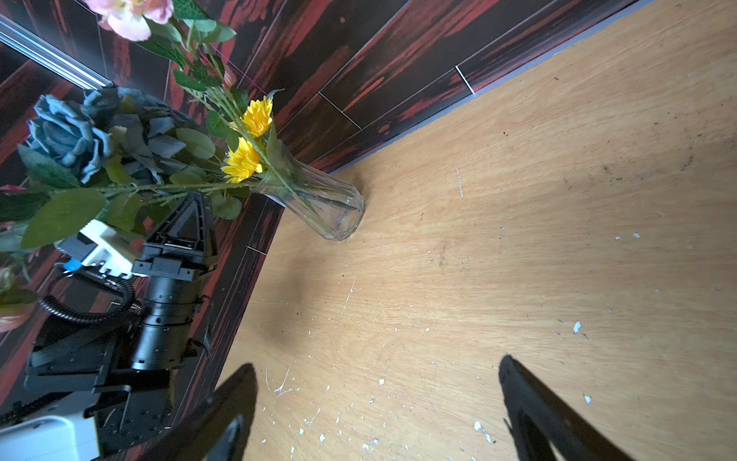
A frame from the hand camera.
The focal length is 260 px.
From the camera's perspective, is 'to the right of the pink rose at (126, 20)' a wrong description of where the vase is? no
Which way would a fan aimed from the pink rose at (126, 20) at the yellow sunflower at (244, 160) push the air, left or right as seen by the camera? right
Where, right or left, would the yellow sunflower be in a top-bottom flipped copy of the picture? left
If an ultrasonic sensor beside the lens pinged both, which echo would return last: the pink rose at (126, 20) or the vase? the vase
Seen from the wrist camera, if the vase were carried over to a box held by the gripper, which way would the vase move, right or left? right
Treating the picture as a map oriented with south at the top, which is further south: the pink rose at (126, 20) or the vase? the pink rose
